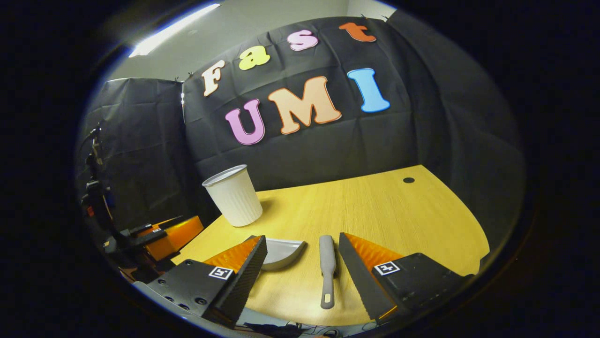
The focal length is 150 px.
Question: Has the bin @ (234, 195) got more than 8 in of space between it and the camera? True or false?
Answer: true

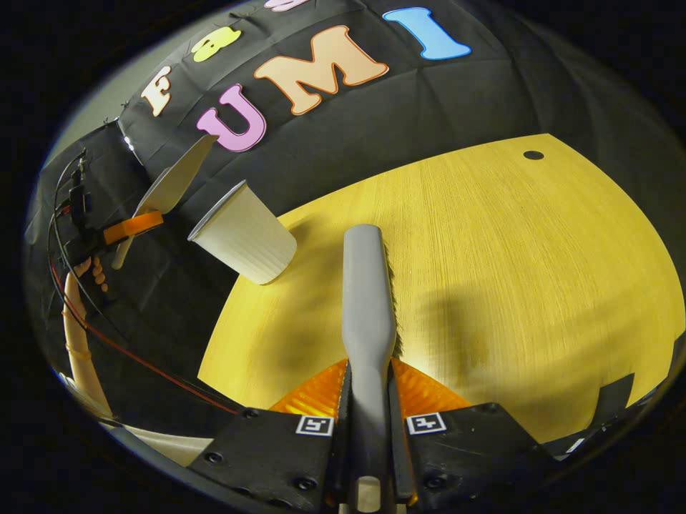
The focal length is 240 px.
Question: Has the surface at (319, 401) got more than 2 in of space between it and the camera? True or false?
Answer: true

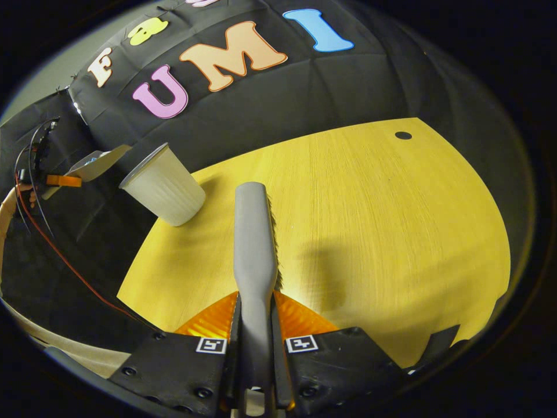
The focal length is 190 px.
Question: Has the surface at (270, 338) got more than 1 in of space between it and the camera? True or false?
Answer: true

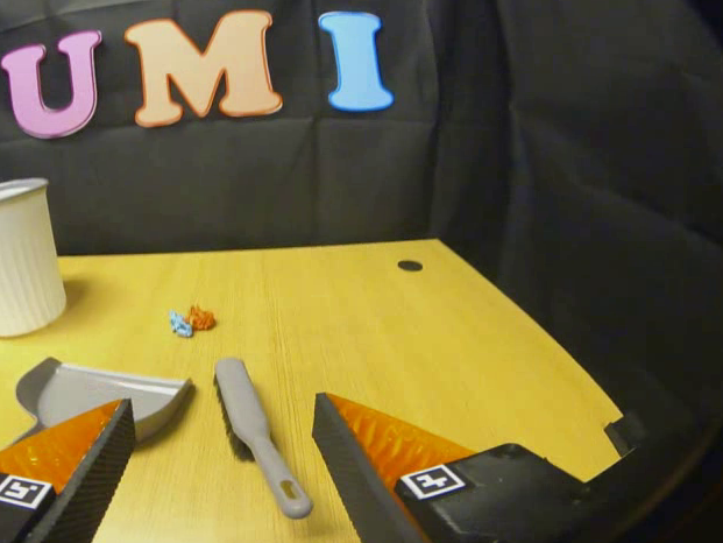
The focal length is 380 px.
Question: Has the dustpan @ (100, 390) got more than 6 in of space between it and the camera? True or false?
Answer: true

